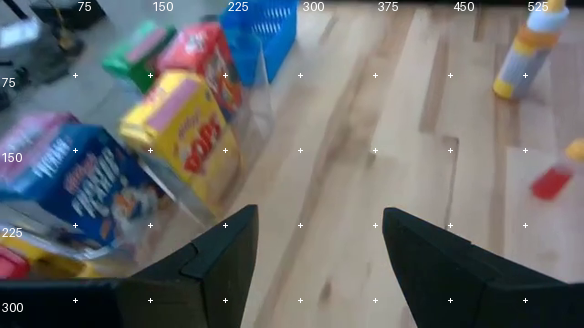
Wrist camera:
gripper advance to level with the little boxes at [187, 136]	13.9 centimeters.
